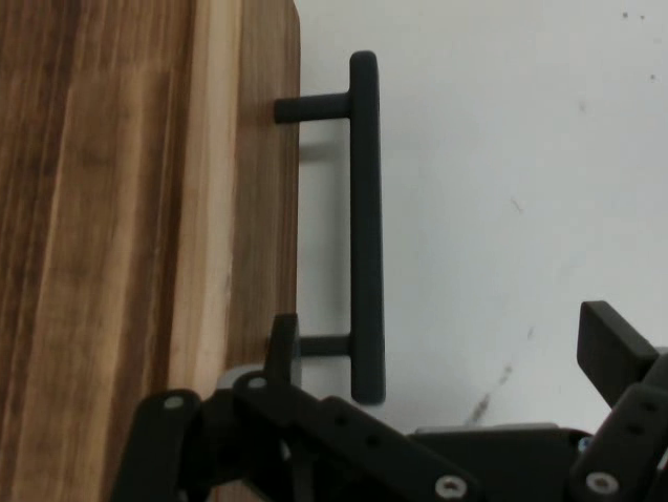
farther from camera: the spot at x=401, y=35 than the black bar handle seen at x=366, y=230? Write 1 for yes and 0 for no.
1
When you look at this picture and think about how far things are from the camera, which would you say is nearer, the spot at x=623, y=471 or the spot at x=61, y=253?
The spot at x=623, y=471.
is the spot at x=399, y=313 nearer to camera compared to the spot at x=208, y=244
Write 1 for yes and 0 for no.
0
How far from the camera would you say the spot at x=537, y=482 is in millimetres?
Roughly 103 mm.
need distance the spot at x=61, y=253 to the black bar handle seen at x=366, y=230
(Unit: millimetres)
Roughly 131 mm.
